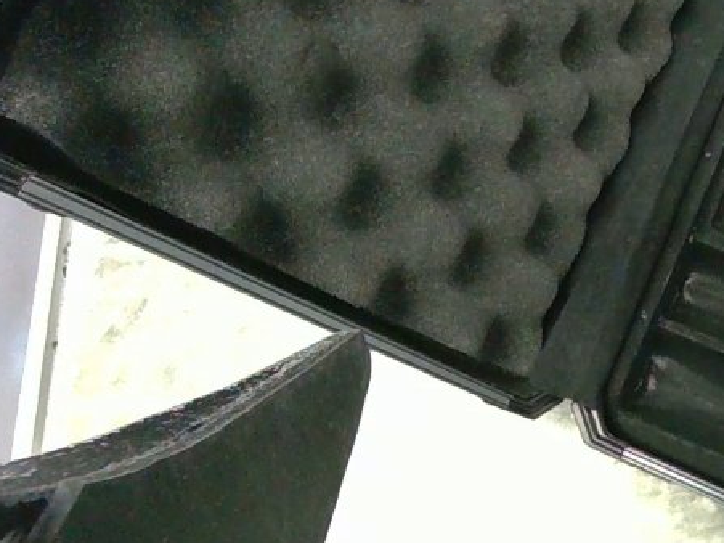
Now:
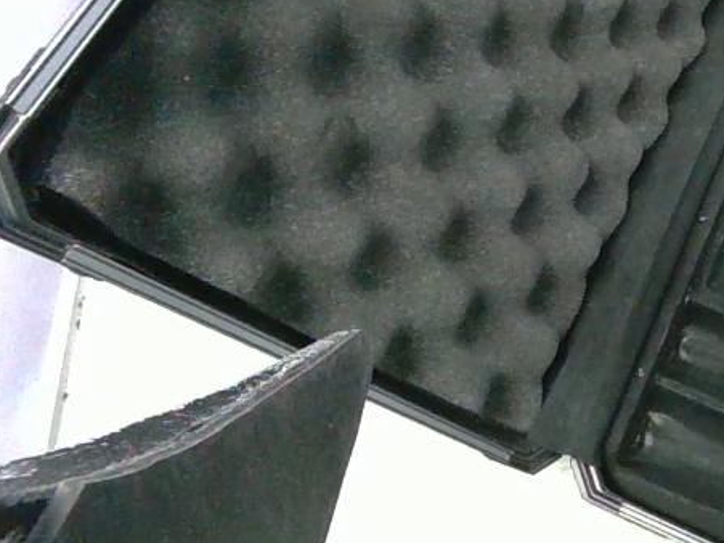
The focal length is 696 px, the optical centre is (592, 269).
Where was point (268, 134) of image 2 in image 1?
[243, 59]
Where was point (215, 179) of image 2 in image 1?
[186, 107]
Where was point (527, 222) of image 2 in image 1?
[524, 158]
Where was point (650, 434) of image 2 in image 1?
[654, 377]
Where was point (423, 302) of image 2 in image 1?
[415, 242]
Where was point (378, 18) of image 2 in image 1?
out of view
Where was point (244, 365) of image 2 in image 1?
[236, 311]
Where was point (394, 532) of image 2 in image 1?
[393, 478]
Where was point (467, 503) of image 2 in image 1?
[467, 448]
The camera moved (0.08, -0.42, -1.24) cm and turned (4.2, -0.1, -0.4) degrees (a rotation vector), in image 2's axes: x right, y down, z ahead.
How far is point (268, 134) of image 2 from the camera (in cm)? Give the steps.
Same point in image 1: (243, 59)
Lens distortion: small
With the camera's turn undone = (243, 59) rotated by (-4.2, 0.1, 0.4) degrees = (252, 111)
Shift in y = 111 - 134 = -23 px
Pixels from centre = 111 - 269 = -158 px
Depth = (focal length · move down - pixels from centre · move ahead) / shift = (696 · (-0.42) - (-158) · (-1.24)) / (-23) = (-292.32 - 195.92) / (-23) = -488.24 / (-23) = 21.2 cm
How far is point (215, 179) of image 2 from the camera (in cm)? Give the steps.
Same point in image 1: (186, 107)
Lens distortion: small
With the camera's turn undone = (186, 107) rotated by (-4.2, 0.1, 0.4) degrees = (194, 157)
Shift in y = 157 - 179 = -22 px
Pixels from centre = 157 - 269 = -112 px
Depth = (focal length · move down - pixels from centre · move ahead) / shift = (696 · (-0.42) - (-112) · (-1.24)) / (-22) = (-292.32 - 138.88) / (-22) = -431.2 / (-22) = 19.6 cm
